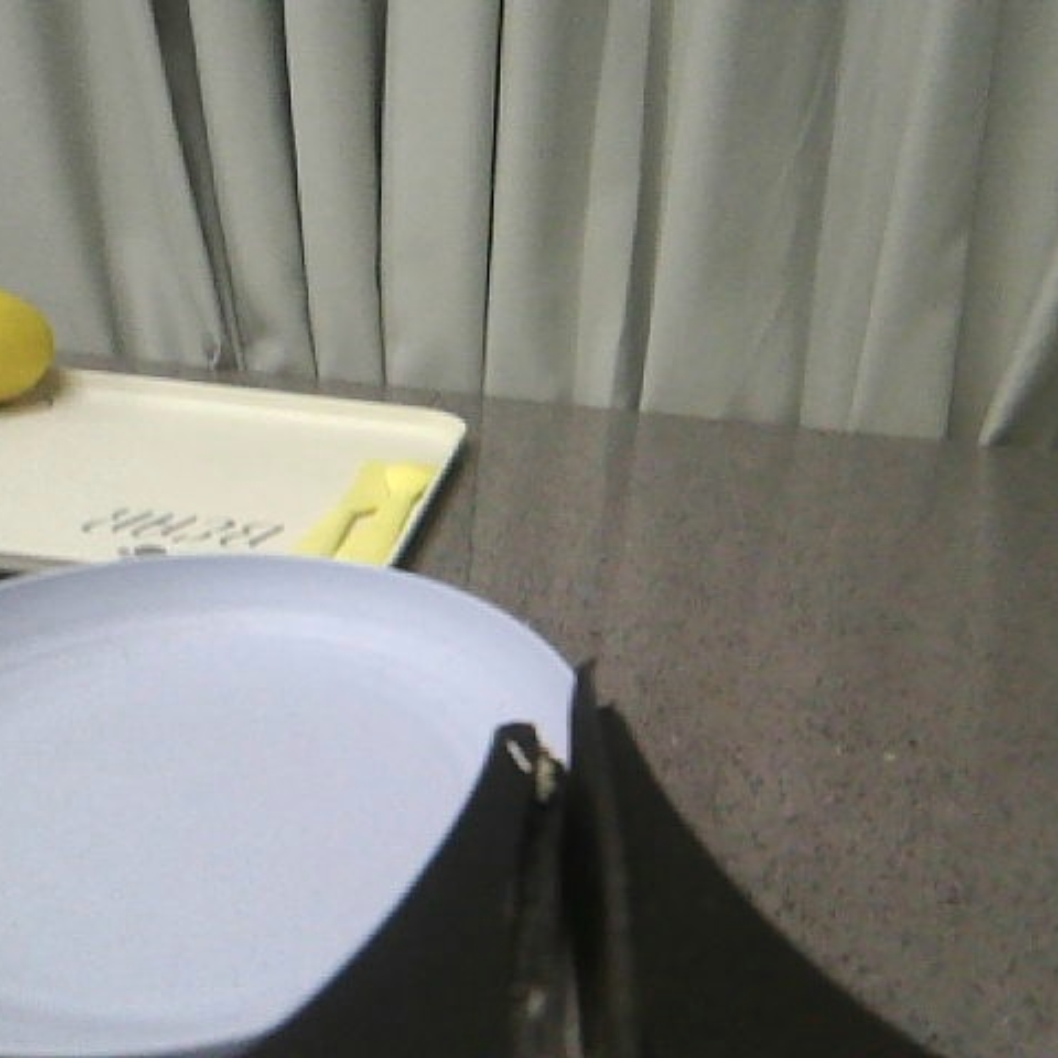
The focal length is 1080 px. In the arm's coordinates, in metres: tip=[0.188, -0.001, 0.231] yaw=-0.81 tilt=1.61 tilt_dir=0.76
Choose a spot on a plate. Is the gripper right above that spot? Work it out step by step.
Plate: at (148, 787)
Spot straight below the gripper: below the image
Gap right in the image ~ -0.113 m
Gap up in the image ~ 0.175 m
Image right, in the arm's axes = (cos(yaw), sin(yaw)) = (cos(-0.81), sin(-0.81)) = (0.689, -0.724)
Image up, in the arm's axes = (-sin(yaw), cos(yaw)) = (0.724, 0.689)
Move = gap right * image right + gap up * image up = -0.113 * (0.689, -0.724) + 0.175 * (0.724, 0.689) = (0.049, 0.202) m
New position = tip + move = (0.188, -0.001) + (0.049, 0.202) = (0.237, 0.201) m
Distance to move = sqrt(0.049**2 + 0.202**2) = 0.208 m
Lined up (within 0.02 m)? 0.208 >= 0.02, so no
